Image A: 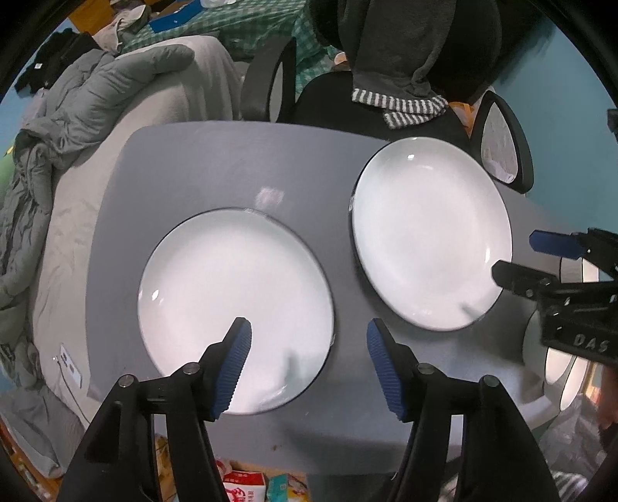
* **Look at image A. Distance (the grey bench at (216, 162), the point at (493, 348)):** 37.2cm.
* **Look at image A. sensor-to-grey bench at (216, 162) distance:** 21.5cm.
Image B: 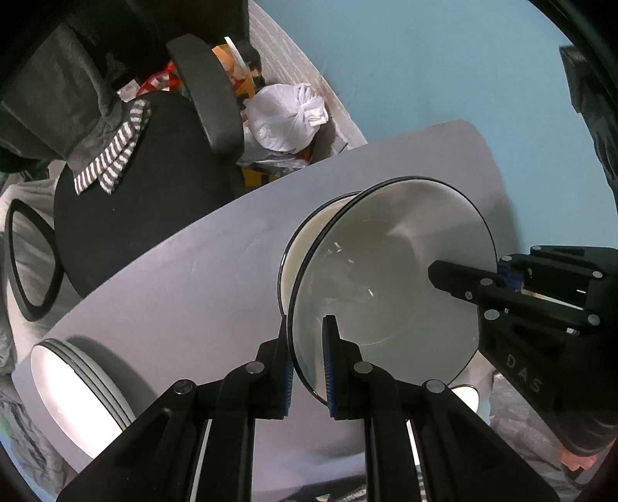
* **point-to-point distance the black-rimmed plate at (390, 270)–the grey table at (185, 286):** 15.5cm.
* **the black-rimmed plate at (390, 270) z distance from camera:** 14.1cm.
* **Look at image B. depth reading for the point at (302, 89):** 44.5cm.
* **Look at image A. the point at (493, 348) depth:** 20.2cm.
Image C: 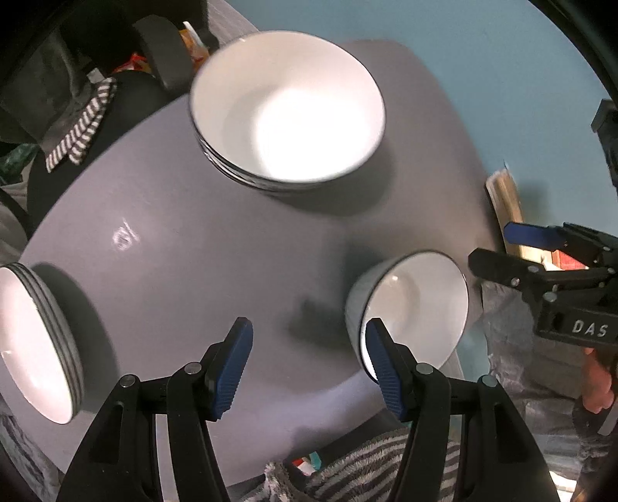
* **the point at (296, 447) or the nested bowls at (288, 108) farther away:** The point at (296, 447).
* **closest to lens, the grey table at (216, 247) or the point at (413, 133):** The grey table at (216, 247).
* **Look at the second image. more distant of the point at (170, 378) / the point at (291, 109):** The point at (291, 109).
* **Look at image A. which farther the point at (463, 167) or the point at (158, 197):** The point at (158, 197).
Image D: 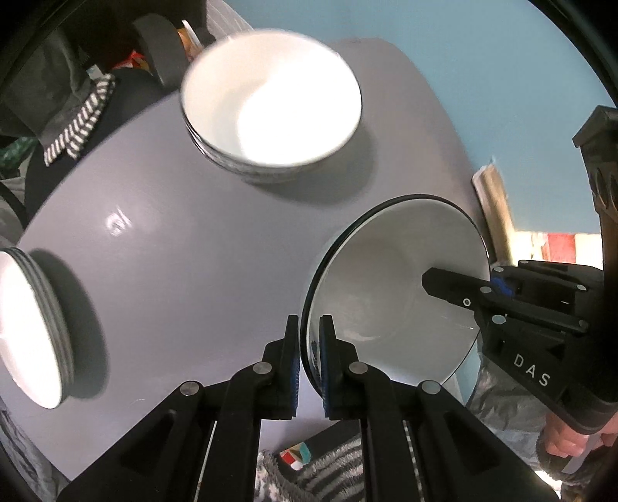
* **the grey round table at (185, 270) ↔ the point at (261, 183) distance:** 9.5cm.
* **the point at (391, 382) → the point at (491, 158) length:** 32.3cm.
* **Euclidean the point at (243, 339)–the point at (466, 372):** 33.7cm.
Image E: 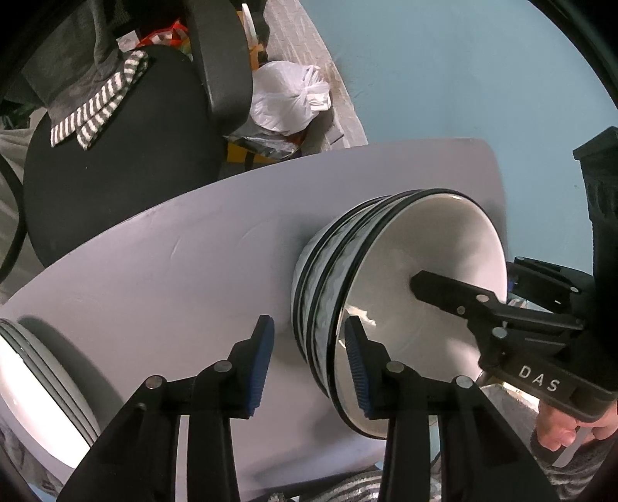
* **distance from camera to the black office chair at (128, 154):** 27.9cm.
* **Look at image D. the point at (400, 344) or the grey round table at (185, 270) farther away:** The grey round table at (185, 270).
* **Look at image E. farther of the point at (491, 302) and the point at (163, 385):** The point at (491, 302).
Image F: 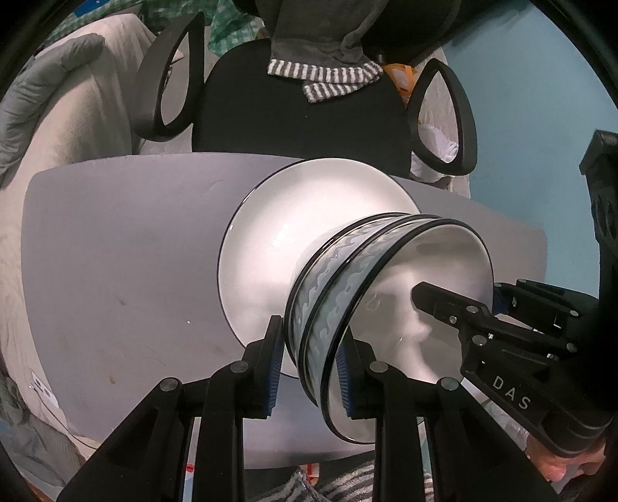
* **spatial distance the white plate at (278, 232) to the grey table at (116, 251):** 14.3cm.
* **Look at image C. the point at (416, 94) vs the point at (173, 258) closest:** The point at (173, 258).
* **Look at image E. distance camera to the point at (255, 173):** 14.1cm.
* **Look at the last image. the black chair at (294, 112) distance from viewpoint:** 39.8cm.
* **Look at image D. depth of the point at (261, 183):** 18.7cm.
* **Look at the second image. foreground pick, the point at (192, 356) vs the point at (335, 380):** The point at (335, 380).
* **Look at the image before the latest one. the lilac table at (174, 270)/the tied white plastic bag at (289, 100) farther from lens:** The tied white plastic bag.
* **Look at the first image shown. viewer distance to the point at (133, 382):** 6.0cm.
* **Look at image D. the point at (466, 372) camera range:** 28.5cm.
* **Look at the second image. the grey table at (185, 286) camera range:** 17.5cm.
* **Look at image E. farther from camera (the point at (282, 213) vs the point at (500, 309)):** The point at (282, 213).
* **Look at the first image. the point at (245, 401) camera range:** 17.4cm.
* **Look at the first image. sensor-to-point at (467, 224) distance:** 19.6cm.
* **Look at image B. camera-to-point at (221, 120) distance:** 22.4cm.
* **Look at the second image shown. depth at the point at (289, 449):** 19.7cm.
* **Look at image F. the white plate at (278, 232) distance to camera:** 15.4cm.
